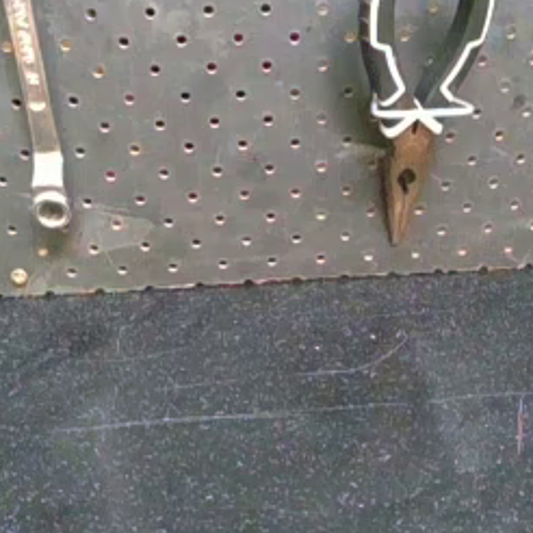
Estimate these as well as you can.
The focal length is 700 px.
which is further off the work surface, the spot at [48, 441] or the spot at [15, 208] The spot at [15, 208] is higher.
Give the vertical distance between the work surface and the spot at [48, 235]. Its height is 1.3 inches.
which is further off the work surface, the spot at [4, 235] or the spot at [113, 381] The spot at [4, 235] is higher.
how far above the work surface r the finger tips The drop is 5.9 inches.
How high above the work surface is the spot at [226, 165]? Its height is 2.6 inches.
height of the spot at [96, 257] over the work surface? Its height is 0.8 inches.
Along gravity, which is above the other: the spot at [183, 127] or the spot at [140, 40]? It's the spot at [140, 40].
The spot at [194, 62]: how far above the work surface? It's 4.7 inches up.
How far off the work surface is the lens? It's 9.1 inches up.
